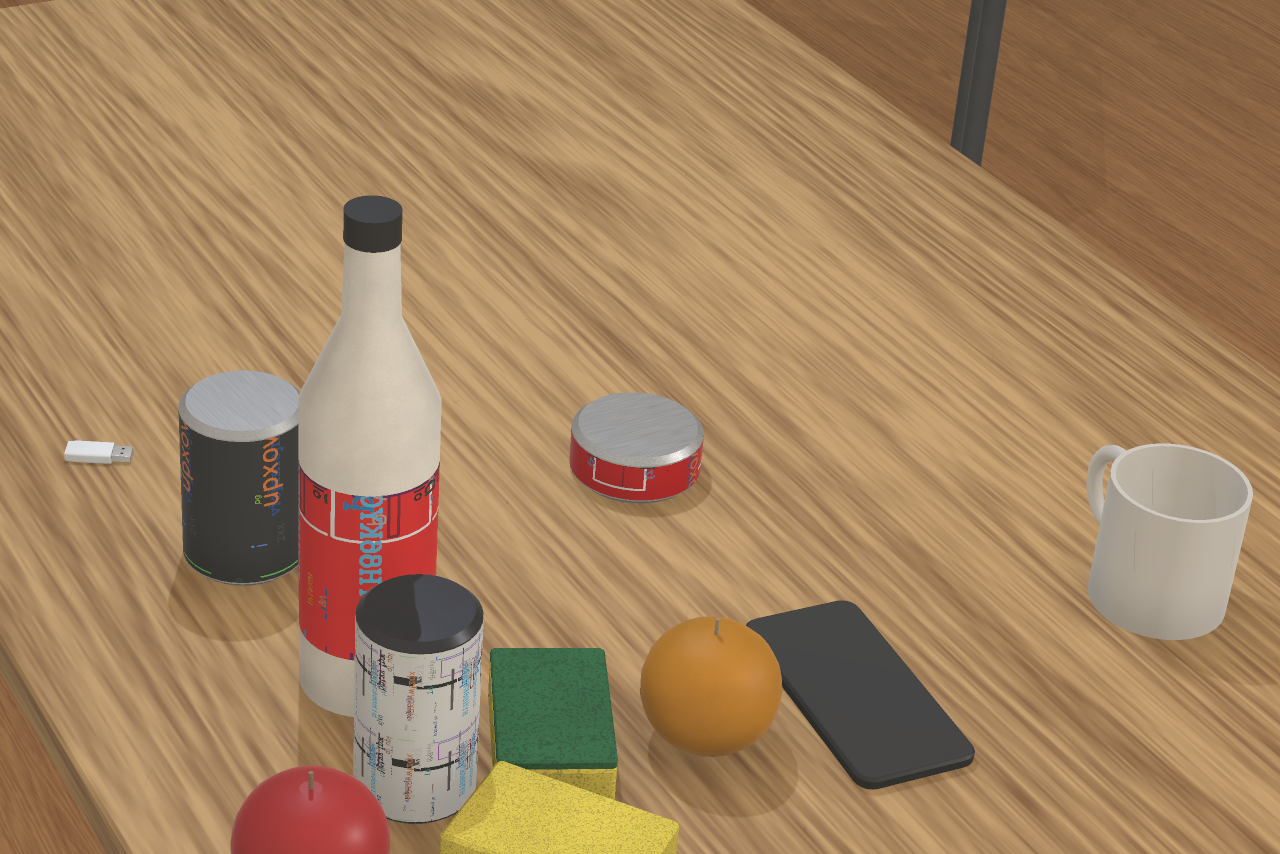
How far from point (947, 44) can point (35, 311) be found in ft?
7.86

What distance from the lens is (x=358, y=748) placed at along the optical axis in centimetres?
136.6

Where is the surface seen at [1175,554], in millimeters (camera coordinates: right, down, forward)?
(316, 75, 1528)

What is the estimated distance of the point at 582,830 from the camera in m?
1.32

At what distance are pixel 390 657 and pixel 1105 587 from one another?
0.48m

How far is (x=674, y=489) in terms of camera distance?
1644 millimetres

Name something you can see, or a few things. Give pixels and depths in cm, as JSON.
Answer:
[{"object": "can", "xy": [417, 696], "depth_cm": 132.5}, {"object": "mug", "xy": [1161, 552], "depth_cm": 152.9}]

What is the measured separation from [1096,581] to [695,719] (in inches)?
12.32

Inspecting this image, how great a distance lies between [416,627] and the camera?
132.0 cm

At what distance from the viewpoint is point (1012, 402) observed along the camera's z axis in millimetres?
1779

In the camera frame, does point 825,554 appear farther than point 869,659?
Yes

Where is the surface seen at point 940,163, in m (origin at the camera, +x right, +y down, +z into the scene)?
(0.241, -0.212, 2.081)

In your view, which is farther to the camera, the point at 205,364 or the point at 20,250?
the point at 20,250

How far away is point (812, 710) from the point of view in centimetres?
146.8

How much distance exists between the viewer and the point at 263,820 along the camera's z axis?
1.27 meters

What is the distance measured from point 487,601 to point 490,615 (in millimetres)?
14

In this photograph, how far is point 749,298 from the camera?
6.154 ft

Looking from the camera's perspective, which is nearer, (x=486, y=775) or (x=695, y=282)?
(x=486, y=775)
